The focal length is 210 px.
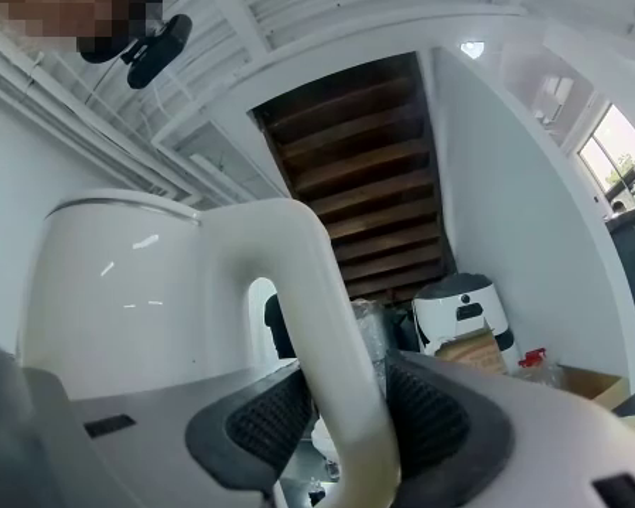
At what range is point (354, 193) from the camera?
1.850m

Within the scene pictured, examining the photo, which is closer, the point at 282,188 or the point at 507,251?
the point at 507,251

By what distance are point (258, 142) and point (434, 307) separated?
1819mm

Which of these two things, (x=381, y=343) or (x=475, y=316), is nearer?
(x=475, y=316)

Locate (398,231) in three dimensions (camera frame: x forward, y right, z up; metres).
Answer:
(2.030, 0.805, 0.231)

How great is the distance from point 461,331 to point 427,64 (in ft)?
6.167

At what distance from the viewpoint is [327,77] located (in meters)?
1.424

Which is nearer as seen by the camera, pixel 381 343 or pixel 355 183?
pixel 381 343

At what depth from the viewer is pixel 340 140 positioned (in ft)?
5.123

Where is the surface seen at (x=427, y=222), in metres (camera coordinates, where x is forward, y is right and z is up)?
(1.926, 1.089, 0.315)

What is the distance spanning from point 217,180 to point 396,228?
1.853 meters

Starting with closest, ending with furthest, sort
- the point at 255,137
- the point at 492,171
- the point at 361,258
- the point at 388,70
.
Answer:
1. the point at 492,171
2. the point at 388,70
3. the point at 255,137
4. the point at 361,258

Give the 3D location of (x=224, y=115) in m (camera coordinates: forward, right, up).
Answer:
(1.384, -0.714, 1.011)

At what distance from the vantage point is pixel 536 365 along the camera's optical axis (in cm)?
56.2

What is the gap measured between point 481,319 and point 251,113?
2072 mm

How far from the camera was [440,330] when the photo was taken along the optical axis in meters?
1.077

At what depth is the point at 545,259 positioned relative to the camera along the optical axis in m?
0.637

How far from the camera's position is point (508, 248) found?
950 mm

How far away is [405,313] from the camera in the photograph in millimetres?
2060

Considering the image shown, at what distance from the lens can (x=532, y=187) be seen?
0.628 meters

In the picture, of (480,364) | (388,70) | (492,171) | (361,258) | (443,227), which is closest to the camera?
(480,364)

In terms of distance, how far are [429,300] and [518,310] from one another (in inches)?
22.50

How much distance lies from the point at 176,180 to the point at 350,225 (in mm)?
1705
